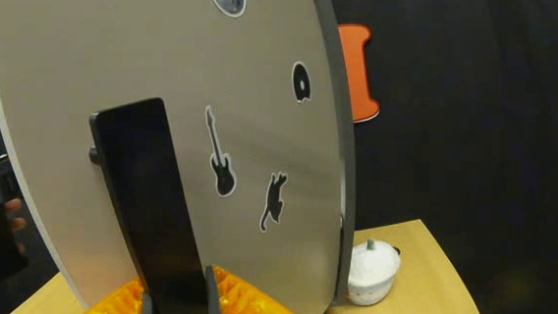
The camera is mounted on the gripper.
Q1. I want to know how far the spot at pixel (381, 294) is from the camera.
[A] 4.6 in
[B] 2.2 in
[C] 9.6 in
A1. C

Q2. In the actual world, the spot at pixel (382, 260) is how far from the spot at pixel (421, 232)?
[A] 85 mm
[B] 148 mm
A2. B

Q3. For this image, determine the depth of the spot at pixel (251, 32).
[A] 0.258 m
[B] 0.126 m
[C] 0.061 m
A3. B

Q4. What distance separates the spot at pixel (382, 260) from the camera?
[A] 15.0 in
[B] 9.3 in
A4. B

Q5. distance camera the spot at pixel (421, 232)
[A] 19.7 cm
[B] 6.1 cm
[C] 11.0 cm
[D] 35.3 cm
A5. D

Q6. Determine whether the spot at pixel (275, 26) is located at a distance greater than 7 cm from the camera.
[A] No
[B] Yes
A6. B

